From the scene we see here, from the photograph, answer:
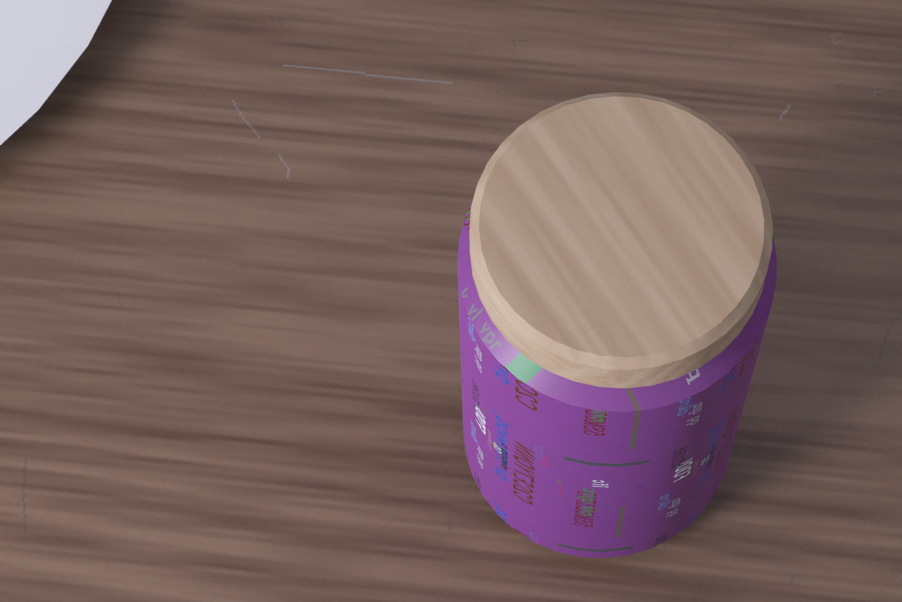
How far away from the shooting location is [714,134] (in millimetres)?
522

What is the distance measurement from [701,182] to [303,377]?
16.5 centimetres

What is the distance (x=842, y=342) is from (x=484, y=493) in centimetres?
10.5

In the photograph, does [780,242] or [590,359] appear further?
[780,242]

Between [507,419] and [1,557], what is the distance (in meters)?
0.154

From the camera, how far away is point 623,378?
1.673 feet

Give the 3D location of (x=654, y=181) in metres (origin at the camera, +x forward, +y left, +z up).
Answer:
(0.519, -0.043, 0.025)

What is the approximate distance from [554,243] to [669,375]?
3.6 cm

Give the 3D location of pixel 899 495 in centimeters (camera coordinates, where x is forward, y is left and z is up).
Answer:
(63.4, -11.5, -5.0)

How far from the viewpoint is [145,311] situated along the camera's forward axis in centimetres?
65.7

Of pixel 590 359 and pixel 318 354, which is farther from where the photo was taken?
pixel 318 354

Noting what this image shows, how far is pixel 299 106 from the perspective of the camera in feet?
2.227

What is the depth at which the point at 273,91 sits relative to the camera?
680 millimetres

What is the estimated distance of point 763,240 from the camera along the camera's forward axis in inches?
20.21

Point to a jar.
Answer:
(610, 320)

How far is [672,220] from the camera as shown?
515 millimetres

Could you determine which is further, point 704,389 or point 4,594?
point 4,594

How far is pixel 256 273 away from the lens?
66.0cm
